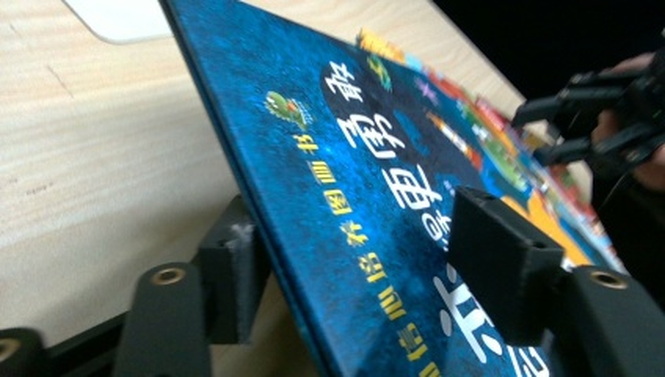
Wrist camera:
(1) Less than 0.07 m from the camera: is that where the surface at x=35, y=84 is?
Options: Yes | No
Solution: No
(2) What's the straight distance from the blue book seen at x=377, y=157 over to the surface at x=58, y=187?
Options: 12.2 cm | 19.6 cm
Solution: 12.2 cm
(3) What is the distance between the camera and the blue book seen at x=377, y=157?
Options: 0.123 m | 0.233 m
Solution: 0.123 m
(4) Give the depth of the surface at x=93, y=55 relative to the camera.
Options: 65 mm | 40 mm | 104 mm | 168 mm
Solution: 168 mm
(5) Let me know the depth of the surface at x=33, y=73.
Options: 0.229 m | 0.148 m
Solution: 0.148 m
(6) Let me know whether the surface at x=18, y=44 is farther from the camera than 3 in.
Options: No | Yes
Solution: Yes
